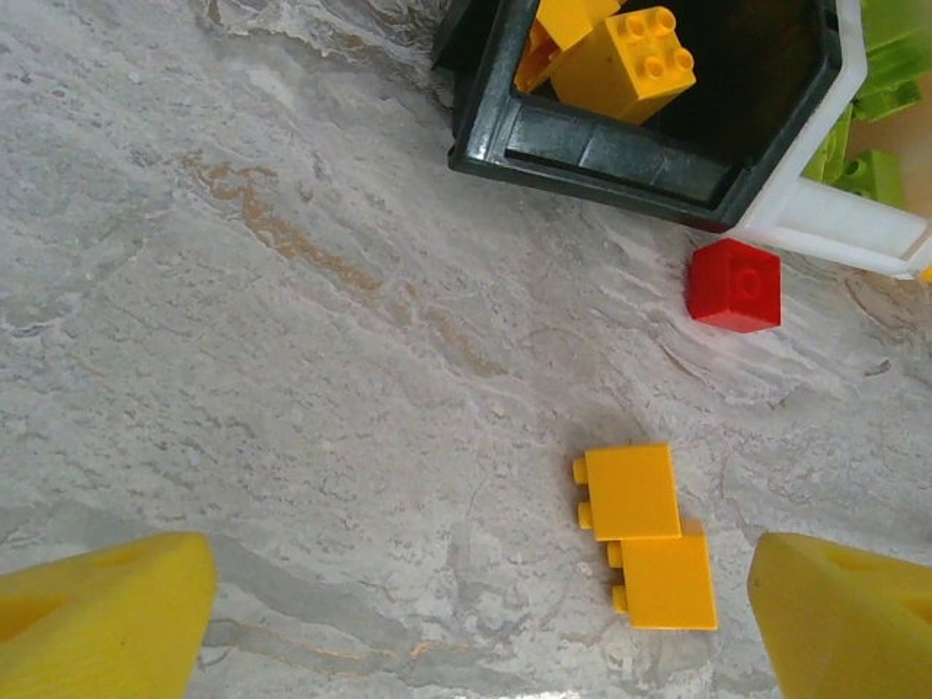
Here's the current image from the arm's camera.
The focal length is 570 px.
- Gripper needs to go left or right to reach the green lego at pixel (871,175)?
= right
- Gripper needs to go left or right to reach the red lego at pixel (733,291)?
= right
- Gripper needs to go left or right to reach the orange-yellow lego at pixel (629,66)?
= right
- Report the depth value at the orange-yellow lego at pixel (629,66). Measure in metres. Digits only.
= 0.202
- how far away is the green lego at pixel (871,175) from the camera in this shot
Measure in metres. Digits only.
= 0.265
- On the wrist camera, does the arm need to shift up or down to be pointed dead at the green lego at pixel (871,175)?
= up
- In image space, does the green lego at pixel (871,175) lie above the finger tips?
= yes
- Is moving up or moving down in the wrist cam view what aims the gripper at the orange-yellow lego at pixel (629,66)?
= up
